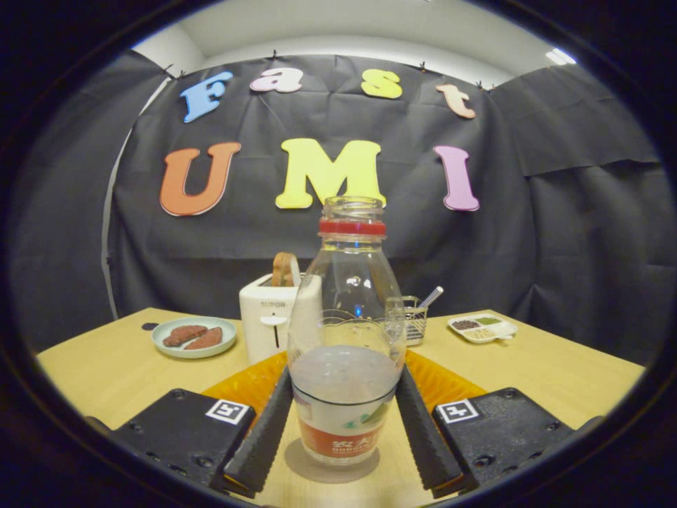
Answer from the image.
front-most of the toaster at <266, 318>, the orange coaster at <245, 384> = orange coaster
the toaster at <266, 318> distance from the orange coaster at <245, 384> (cm) = 20
viewer distance to the uncapped bottle at <348, 318> (cm) = 9
camera-to-spot at <156, 324> distance (cm) = 42
